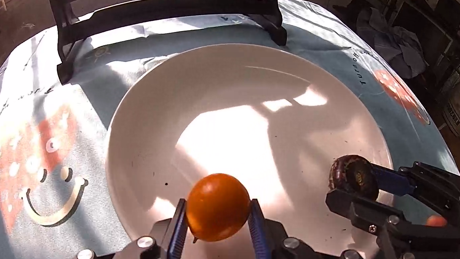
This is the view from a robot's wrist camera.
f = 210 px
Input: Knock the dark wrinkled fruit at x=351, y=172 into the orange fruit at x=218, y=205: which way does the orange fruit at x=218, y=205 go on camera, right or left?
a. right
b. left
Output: b
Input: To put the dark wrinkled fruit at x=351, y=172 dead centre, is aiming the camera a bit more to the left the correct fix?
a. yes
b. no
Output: b
